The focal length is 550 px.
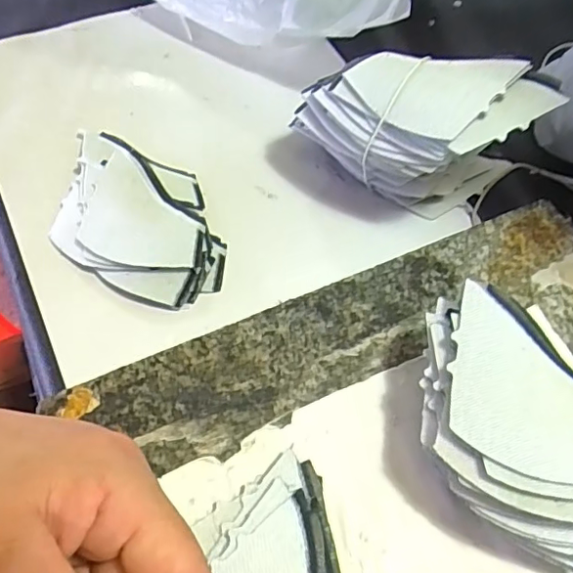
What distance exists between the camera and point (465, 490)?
0.215 meters

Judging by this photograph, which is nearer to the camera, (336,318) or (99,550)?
(99,550)

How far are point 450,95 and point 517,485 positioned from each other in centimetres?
19.1

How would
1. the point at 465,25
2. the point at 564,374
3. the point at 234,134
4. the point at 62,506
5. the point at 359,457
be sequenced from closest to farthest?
1. the point at 62,506
2. the point at 564,374
3. the point at 359,457
4. the point at 234,134
5. the point at 465,25

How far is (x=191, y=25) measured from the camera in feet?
1.347

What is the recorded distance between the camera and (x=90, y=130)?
0.375m

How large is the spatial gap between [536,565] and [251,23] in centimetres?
35.6

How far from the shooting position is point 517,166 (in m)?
0.361

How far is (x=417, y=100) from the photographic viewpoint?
29.2 centimetres

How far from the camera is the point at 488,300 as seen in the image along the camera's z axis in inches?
9.41

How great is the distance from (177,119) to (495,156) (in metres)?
0.216

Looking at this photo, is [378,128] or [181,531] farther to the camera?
[378,128]

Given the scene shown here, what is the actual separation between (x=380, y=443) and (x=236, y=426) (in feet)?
0.222

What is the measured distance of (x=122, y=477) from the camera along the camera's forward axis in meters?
0.169

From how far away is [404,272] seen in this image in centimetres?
29.9

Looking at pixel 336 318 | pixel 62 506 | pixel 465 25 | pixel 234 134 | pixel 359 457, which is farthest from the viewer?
pixel 465 25

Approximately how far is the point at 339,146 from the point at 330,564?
21.3cm

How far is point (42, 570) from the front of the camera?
5.75 inches

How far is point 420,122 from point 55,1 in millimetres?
328

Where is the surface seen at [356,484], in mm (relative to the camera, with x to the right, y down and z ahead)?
(31, 89, 248)

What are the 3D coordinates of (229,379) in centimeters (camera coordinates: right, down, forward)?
(-2.8, 4.6, 27.0)

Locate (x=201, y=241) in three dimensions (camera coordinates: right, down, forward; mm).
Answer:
(-49, -26, 322)
